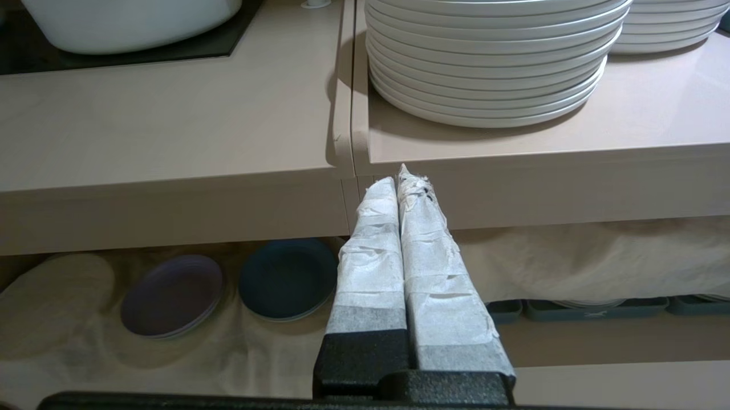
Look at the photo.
the blue plate located at x=287, y=279 / the purple plate located at x=170, y=295 distance - 23.7 centimetres.
the purple plate located at x=170, y=295 or the point at x=599, y=251 in front - The point at x=599, y=251.
farther one between the point at x=479, y=48 and the blue plate located at x=287, y=279 - The blue plate located at x=287, y=279.
the point at x=678, y=184 depth estimate - 33.9 centimetres.
dist the point at x=62, y=263 to the point at x=479, y=48 - 95.5 centimetres.
depth at the point at x=62, y=263 - 80.4 centimetres.
range offset the point at x=513, y=240 behind the point at x=412, y=162 - 23.7 centimetres.
